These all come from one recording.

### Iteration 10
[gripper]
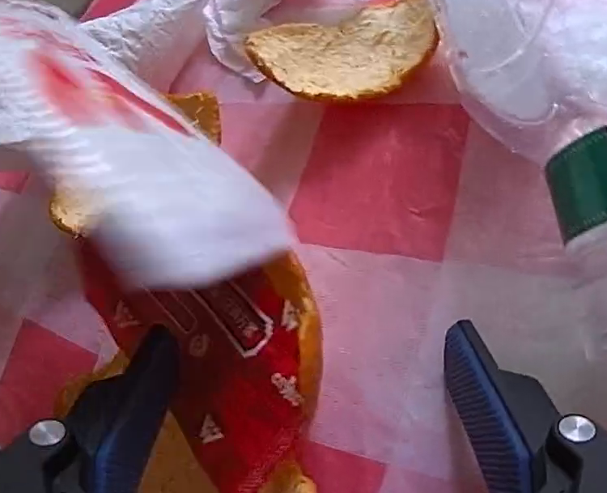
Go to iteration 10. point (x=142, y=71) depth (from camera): 194 millimeters

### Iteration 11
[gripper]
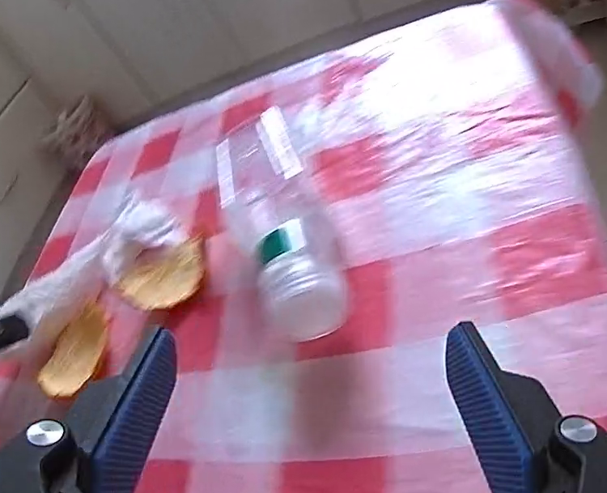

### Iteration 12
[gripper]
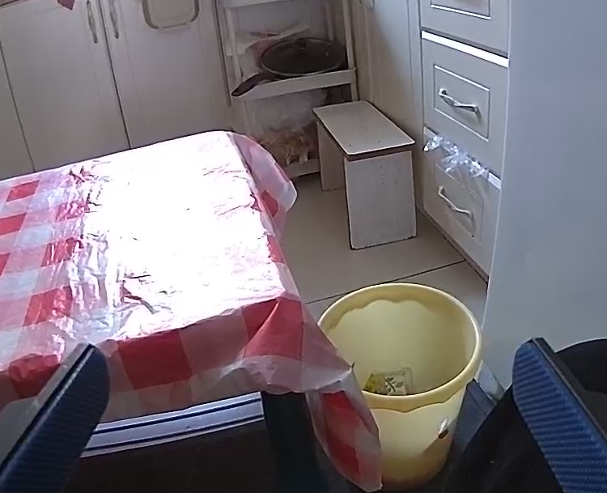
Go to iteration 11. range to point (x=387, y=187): 308 millimeters
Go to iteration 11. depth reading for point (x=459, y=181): 281 millimeters
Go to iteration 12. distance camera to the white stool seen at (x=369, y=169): 1133 millimeters
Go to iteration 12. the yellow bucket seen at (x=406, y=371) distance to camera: 742 millimeters
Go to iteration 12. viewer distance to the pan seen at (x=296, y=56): 1440 millimeters
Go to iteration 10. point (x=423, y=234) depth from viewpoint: 141 millimeters
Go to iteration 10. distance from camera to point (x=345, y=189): 157 millimeters
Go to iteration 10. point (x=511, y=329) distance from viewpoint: 119 millimeters
